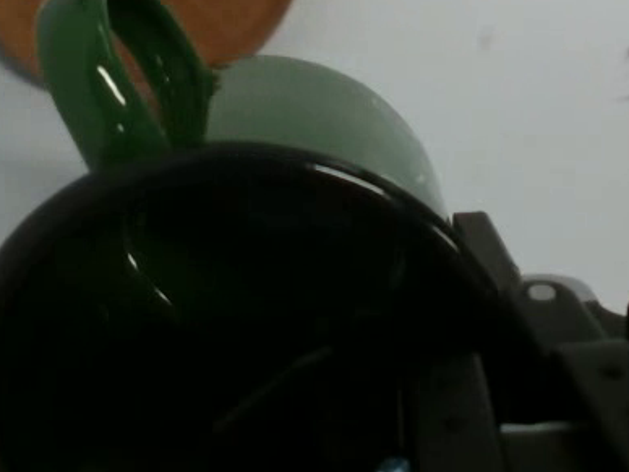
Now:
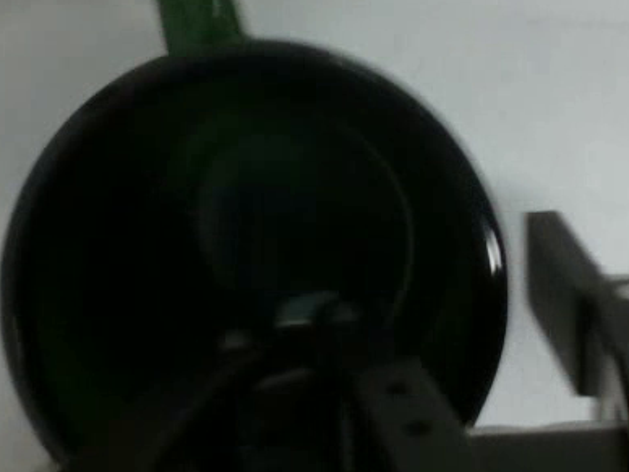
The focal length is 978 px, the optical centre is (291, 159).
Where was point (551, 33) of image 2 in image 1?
[580, 183]
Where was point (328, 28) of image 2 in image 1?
[440, 157]
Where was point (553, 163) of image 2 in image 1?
[576, 262]
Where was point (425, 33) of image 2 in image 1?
[500, 170]
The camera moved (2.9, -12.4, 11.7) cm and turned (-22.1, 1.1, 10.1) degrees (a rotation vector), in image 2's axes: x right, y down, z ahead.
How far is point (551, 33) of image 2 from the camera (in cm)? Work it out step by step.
In image 1: (580, 183)
Lens distortion: small
Corrected for the turn = (580, 183) rotated by (22.1, -1.1, -10.1) degrees = (546, -263)
Shift in y = -263 - 33 = -296 px
Pixels from centre = -263 - 159 = -422 px
Depth = (focal length * move down - pixels from centre * move ahead) / shift = (978 * (-12.4) - (-422) * 11.7) / (-296) = (-12127.2 - (-4937.4)) / (-296) = -7189.8 / (-296) = 24.3 cm
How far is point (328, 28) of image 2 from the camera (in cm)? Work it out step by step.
In image 1: (440, 157)
Lens distortion: small
Corrected for the turn = (440, 157) rotated by (22.1, -1.1, -10.1) degrees = (394, -266)
Shift in y = -266 - 28 = -294 px
Pixels from centre = -266 - 159 = -425 px
Depth = (focal length * move down - pixels from centre * move ahead) / shift = (978 * (-12.4) - (-425) * 11.7) / (-294) = (-12127.2 - (-4972.5)) / (-294) = -7154.7 / (-294) = 24.3 cm
